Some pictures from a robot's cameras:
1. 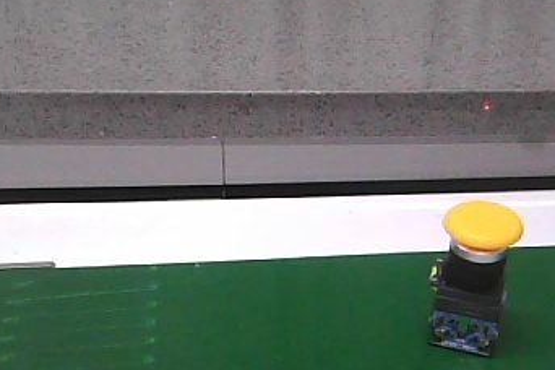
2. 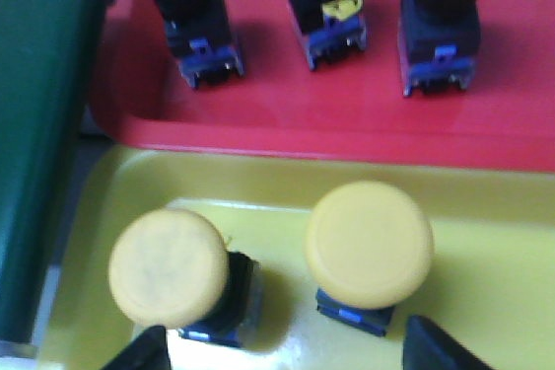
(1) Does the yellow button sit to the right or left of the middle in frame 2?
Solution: right
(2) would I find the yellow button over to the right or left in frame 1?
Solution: right
